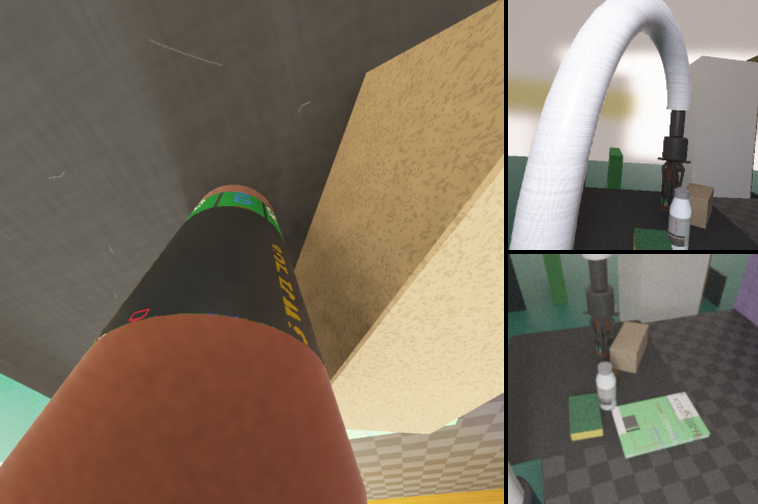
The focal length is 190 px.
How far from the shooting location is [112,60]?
76mm

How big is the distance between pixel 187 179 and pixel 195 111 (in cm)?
3.0

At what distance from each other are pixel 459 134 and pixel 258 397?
0.061 m

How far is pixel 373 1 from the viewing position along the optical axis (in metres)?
0.069

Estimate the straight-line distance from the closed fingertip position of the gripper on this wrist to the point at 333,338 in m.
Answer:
0.049

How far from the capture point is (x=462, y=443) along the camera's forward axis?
326 mm

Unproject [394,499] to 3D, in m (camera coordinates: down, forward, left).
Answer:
(0.741, 0.572, -0.426)

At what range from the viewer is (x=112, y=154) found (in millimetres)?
93

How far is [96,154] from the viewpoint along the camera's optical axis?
0.304ft

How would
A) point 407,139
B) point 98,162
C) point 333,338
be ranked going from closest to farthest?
point 407,139 < point 333,338 < point 98,162

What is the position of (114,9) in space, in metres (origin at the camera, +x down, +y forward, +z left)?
(-0.087, 0.069, 0.050)

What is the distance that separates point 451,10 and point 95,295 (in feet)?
0.766

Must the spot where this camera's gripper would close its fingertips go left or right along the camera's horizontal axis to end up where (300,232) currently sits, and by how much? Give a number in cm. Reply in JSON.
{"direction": "right", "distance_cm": 3.1}

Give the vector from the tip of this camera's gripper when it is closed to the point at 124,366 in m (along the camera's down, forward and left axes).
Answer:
(-0.019, -0.088, 0.013)

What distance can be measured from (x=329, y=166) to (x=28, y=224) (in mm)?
171

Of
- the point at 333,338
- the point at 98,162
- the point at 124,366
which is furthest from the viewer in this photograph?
the point at 98,162

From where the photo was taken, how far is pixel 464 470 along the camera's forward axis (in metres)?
0.415

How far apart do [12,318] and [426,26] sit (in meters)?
0.299

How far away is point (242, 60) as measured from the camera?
76 mm

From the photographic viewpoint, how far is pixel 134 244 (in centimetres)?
11.8

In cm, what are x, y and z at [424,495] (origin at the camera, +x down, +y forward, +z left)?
(71.0, 55.8, -50.3)

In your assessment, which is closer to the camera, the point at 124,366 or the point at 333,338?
the point at 124,366

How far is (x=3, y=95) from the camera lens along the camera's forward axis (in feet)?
0.265

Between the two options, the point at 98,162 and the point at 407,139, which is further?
the point at 98,162

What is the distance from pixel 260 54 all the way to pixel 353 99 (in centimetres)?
4.3
